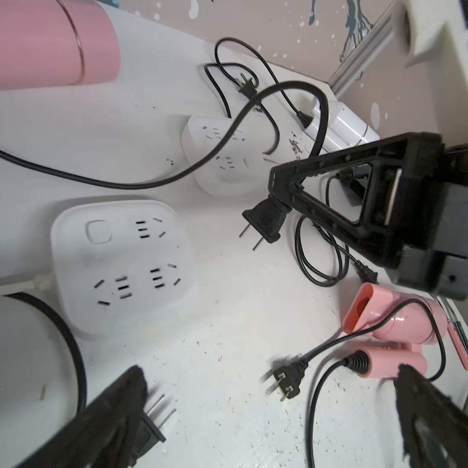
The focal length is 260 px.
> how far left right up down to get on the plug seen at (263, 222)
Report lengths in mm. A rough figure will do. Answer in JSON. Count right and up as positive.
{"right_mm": -4, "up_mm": 14}
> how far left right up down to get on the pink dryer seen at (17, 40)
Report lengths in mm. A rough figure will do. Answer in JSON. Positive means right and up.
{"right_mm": -198, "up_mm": 119}
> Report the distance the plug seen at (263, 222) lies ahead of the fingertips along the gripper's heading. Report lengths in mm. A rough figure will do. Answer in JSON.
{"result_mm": 93}
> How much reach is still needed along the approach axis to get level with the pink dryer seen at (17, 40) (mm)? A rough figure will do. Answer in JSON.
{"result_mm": 184}
